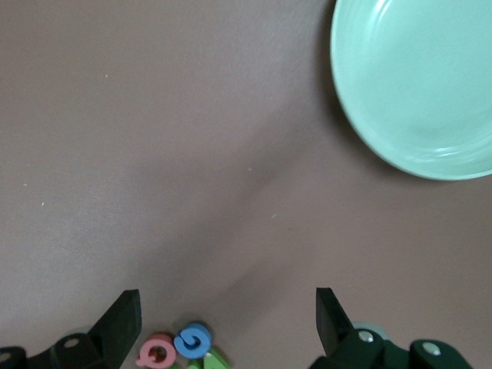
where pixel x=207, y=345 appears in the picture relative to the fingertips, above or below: Below
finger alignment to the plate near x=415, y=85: Right by 6 in, up by 5 in
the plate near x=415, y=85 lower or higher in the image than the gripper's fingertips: Higher
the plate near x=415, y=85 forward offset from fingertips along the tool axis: 3 in
